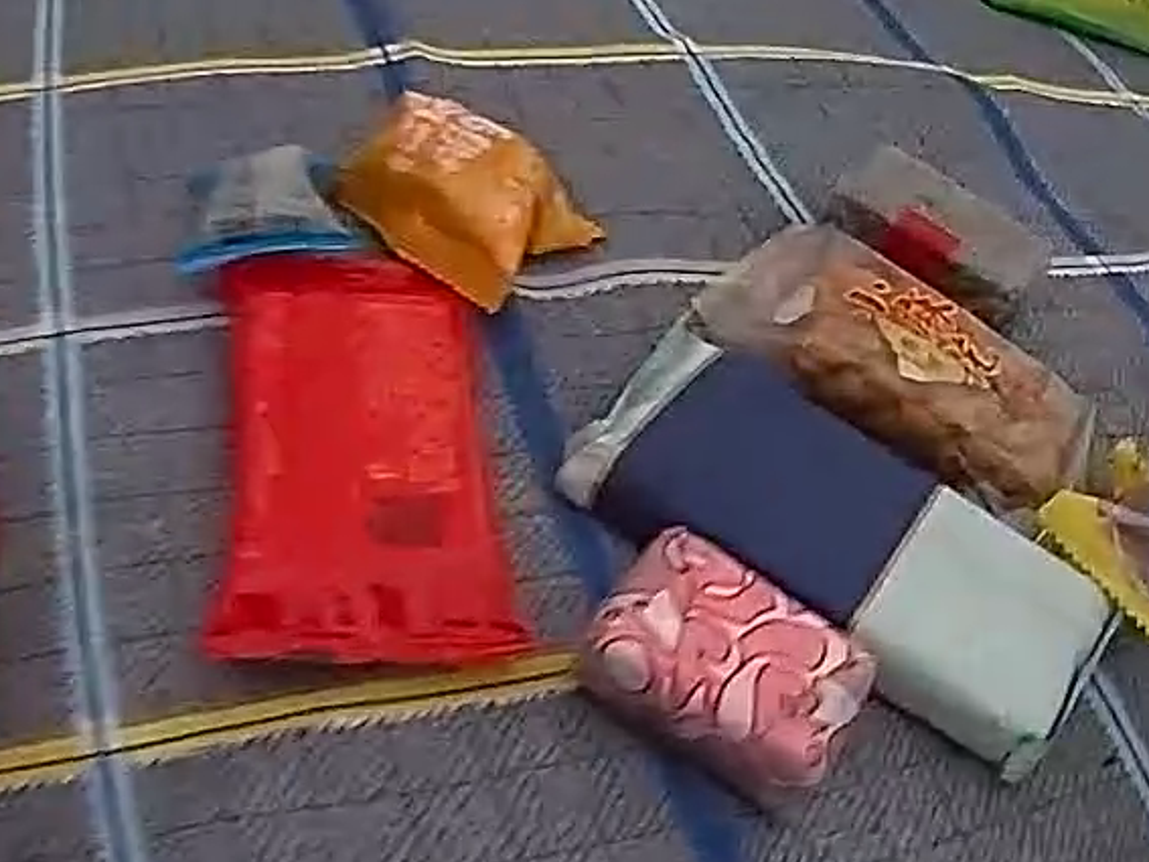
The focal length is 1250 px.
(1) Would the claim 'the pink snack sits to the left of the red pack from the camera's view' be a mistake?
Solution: yes
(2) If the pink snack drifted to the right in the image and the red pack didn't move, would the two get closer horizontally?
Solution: no
